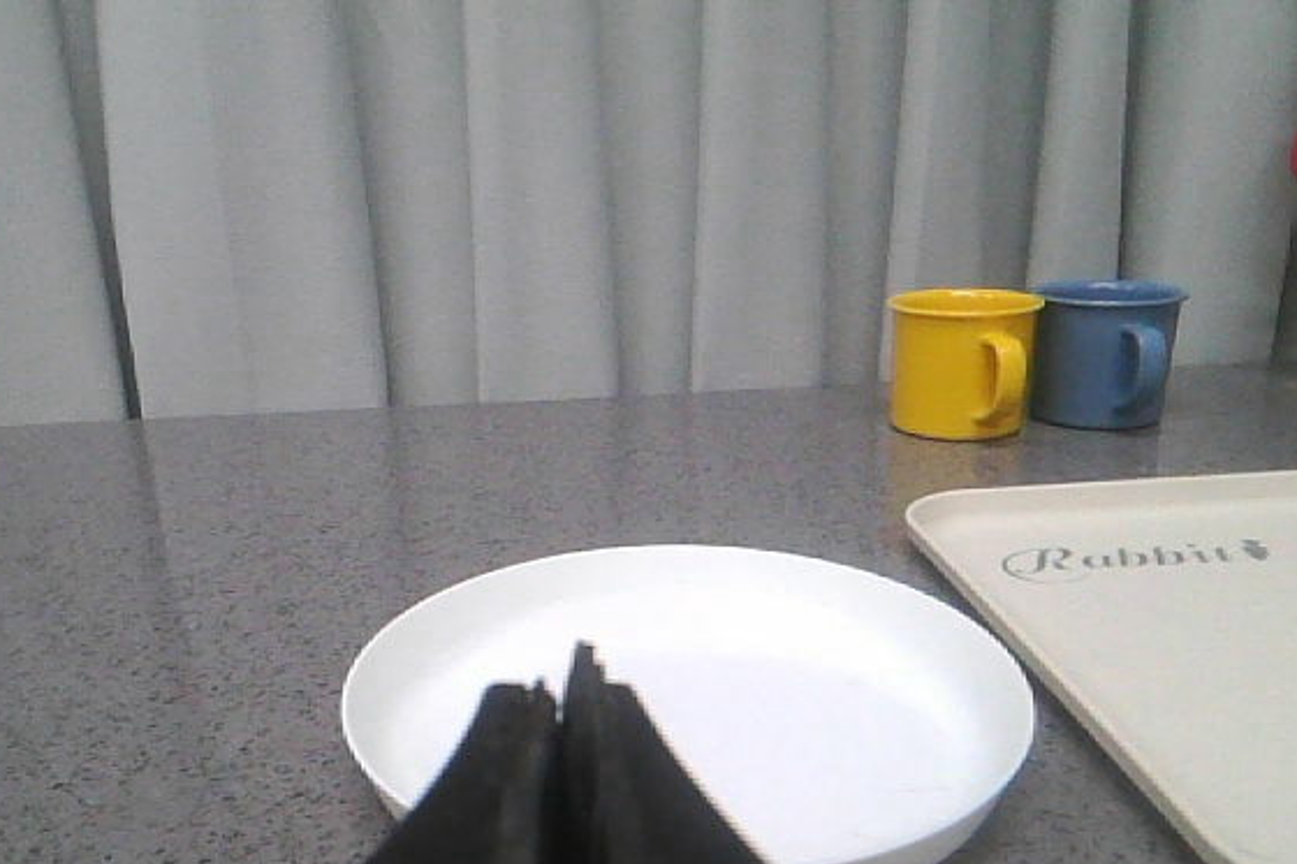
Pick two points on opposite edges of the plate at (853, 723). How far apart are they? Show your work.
Actual size ≈ 18.0 cm
Edge pixels: (375, 637), (1012, 773)
Apparent size = √((1012 − 375)² + (773 − 637)²) = 651 px
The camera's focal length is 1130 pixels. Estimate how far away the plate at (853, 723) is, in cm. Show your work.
Distance from the camera = focal length × actual size ÷ apparent size = 1130 × 18.0 ÷ 651 = 31.2 cm
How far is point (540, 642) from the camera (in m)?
0.376
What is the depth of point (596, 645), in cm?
37.8
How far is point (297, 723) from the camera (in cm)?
33.9
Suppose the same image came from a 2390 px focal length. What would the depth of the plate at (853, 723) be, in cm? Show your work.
Distance from the camera = focal length × actual size ÷ apparent size = 2390 × 18.0 ÷ 651 = 66.1 cm
